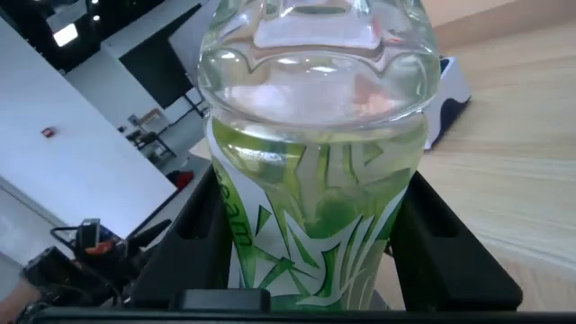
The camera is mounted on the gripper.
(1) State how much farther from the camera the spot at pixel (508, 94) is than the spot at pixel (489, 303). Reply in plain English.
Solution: Something like 29.4 cm.
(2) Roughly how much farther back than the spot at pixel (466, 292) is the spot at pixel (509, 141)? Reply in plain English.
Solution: Roughly 24.3 cm farther from the camera.
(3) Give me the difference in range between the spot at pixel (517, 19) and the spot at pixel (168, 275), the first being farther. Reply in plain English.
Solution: The spot at pixel (517, 19) is farther by 39.1 cm.
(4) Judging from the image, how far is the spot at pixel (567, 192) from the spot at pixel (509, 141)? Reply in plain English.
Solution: They're about 8.2 cm apart.
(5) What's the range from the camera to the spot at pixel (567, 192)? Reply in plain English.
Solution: 24.1 cm.
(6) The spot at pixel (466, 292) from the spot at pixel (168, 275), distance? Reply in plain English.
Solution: It's about 6.9 cm.
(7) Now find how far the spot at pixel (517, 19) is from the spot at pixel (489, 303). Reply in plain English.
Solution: Around 57.5 cm.
